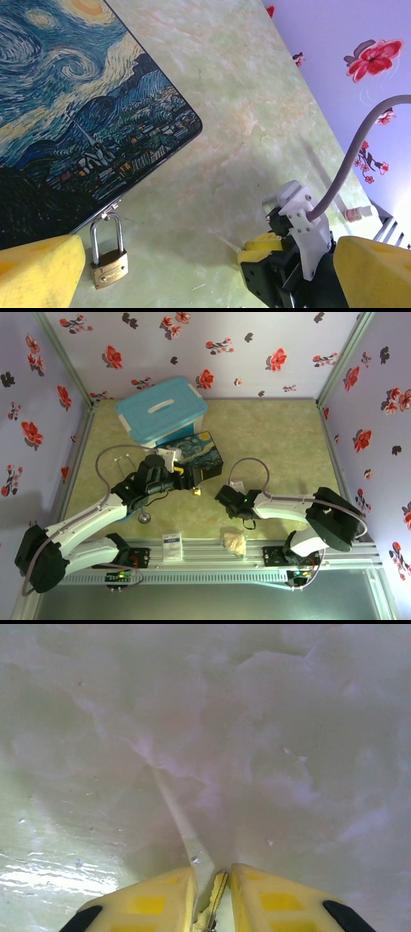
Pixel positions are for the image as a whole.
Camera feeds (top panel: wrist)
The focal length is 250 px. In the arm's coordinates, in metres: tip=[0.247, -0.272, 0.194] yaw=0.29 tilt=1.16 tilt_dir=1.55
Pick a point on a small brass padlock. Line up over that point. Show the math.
Small brass padlock: pixel (108, 264)
Where the gripper would land: (101, 270)
Offset right in the image ≈ 0.004 m
Offset up in the image ≈ 0.004 m
Image right, in the arm's axes = (cos(yaw), sin(yaw)) = (cos(0.29), sin(0.29)) = (0.958, 0.286)
Image up, in the arm's axes = (-sin(yaw), cos(yaw)) = (-0.286, 0.958)
Move = offset right · image right + offset up · image up = 0.004 · (0.958, 0.286) + 0.004 · (-0.286, 0.958) = (0.003, 0.005) m
Goal = tip + move = (0.247, -0.272) + (0.003, 0.005) = (0.250, -0.267) m
Length of the move = √(0.003² + 0.005²) = 0.006 m
Already lined up (within 0.02 m)? 0.006 < 0.02, so yes
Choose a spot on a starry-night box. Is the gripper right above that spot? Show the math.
Starry-night box: pixel (71, 116)
Where the gripper would land: (101, 270)
Offset right in the image ≈ -0.059 m
Offset up in the image ≈ 0.091 m
Image right, in the arm's axes = (cos(yaw), sin(yaw)) = (cos(0.29), sin(0.29)) = (0.958, 0.286)
Image up, in the arm's axes = (-sin(yaw), cos(yaw)) = (-0.286, 0.958)
Move = offset right · image right + offset up · image up = -0.059 · (0.958, 0.286) + 0.091 · (-0.286, 0.958) = (-0.083, 0.070) m
Goal = tip + move = (0.247, -0.272) + (-0.083, 0.070) = (0.164, -0.202) m
Length of the move = √((-0.083)² + 0.070²) = 0.109 m
Lined up (within 0.02 m)? 0.109 ≥ 0.02, so no
